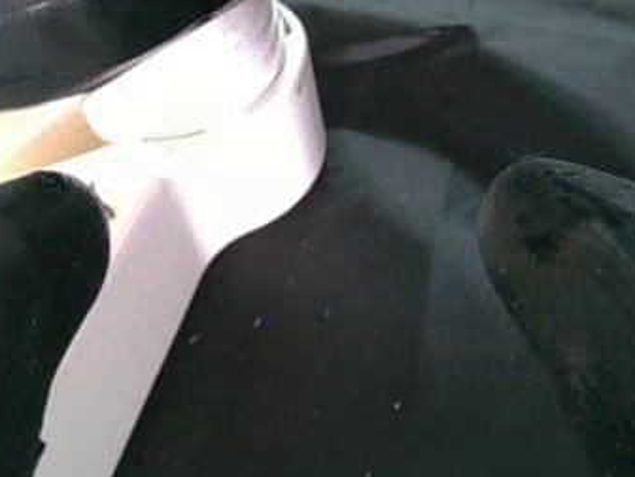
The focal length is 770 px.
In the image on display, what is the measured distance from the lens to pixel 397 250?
194mm

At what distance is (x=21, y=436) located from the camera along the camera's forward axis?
0.230 ft

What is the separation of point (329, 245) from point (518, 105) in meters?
0.07

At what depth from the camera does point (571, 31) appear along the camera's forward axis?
23.3 cm

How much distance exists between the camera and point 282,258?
202 millimetres

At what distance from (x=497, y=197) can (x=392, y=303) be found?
0.09 metres

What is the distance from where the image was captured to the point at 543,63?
22.6cm

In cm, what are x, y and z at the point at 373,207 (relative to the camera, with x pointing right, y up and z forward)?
(1.4, 0.9, 20.5)

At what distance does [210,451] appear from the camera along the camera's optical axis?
17.4cm

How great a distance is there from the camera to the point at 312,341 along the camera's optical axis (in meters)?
0.18

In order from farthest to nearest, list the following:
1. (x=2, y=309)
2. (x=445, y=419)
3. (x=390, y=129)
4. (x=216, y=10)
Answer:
(x=390, y=129) → (x=445, y=419) → (x=216, y=10) → (x=2, y=309)

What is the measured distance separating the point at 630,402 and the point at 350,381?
10.4 cm

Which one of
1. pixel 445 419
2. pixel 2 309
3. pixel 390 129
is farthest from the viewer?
pixel 390 129

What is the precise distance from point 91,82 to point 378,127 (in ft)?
0.41

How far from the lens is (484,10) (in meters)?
0.25

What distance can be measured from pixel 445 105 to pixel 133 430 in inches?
4.85

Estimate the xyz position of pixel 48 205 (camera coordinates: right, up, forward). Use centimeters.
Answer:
(-3.1, 0.4, 8.5)

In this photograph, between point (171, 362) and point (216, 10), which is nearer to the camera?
point (216, 10)

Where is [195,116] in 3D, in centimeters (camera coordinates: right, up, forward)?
(-2.8, 2.8, 17.4)

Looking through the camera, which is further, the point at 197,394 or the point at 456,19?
the point at 456,19

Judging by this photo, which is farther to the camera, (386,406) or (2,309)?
(386,406)

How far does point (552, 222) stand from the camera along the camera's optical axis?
87 mm
